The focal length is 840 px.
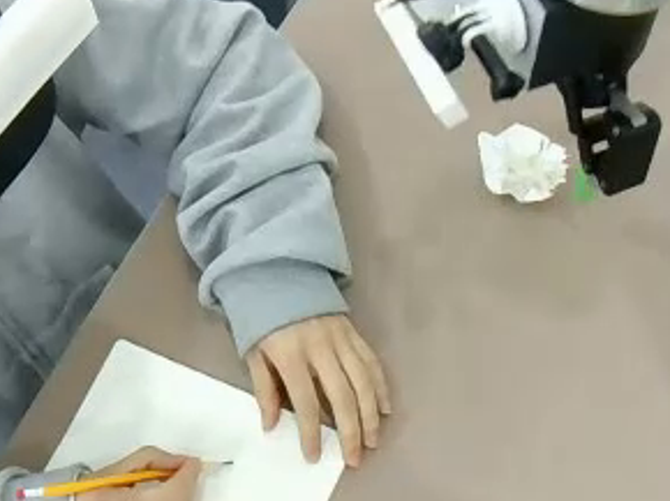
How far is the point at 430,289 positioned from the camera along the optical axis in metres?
0.63

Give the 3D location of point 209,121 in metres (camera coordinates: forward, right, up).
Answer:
(0.648, -0.098, 0.103)

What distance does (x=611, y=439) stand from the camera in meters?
0.55

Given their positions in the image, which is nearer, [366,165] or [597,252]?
[597,252]

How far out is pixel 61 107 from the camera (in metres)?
0.66

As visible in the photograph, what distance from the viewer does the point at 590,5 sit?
0.38 metres

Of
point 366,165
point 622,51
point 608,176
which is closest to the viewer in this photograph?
point 622,51

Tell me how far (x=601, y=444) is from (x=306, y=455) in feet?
0.68

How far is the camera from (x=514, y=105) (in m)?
0.69

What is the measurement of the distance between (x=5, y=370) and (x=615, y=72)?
52.7 centimetres

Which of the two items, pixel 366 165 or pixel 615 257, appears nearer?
pixel 615 257

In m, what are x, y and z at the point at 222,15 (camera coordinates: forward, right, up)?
(0.688, -0.092, 0.201)

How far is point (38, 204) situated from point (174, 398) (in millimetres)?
195

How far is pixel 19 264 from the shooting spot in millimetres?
642

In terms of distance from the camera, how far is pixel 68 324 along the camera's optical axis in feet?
2.35

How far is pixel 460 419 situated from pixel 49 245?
0.36m

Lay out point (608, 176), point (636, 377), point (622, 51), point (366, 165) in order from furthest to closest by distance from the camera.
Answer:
point (366, 165) → point (636, 377) → point (608, 176) → point (622, 51)

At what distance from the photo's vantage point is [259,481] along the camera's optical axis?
0.58 meters

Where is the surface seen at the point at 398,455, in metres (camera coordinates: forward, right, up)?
(0.573, 0.046, -0.143)

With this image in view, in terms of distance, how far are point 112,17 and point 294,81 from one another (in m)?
0.16

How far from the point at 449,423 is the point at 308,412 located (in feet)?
0.33

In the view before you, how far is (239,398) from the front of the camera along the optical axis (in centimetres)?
60.8

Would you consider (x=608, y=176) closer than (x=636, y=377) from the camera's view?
Yes
